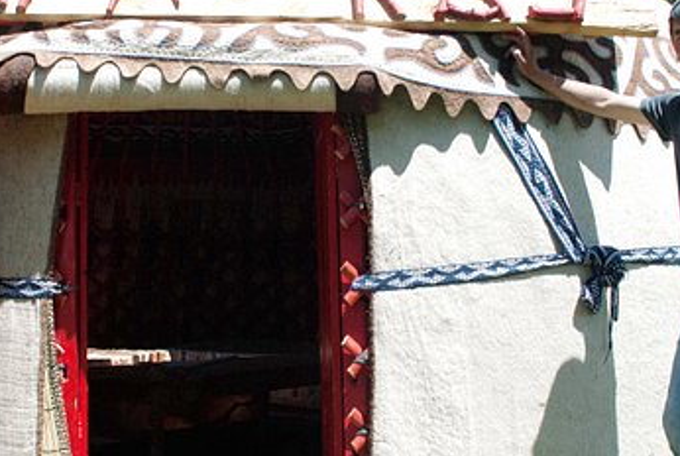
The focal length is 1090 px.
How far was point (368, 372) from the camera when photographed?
3270mm

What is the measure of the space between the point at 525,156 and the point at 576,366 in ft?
2.27

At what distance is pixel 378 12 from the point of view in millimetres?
3372

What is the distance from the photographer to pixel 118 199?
6505 millimetres

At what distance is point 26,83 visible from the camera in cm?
306

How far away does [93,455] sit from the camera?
556 cm

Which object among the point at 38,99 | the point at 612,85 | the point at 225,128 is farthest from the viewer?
the point at 225,128

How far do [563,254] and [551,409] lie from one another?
492 millimetres

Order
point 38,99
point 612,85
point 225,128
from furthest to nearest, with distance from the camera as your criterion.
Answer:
point 225,128 > point 612,85 > point 38,99

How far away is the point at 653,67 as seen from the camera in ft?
12.9

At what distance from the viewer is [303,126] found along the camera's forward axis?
21.2 feet

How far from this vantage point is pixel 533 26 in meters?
3.50

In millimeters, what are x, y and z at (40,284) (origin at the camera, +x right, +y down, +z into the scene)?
(-903, 169, 3218)

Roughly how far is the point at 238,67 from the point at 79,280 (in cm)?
86

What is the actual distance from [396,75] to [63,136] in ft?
3.34

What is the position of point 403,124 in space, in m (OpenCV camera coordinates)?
(0.19, -0.31, 3.33)

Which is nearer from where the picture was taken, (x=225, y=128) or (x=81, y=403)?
(x=81, y=403)

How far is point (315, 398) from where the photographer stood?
6.33 metres

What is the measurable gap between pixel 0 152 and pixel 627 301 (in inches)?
83.6

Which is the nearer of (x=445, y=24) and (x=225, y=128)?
(x=445, y=24)

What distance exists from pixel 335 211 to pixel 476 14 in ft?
2.46

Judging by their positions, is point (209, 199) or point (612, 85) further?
point (209, 199)

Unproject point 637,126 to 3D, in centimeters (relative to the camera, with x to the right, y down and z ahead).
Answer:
(104, -36, 391)
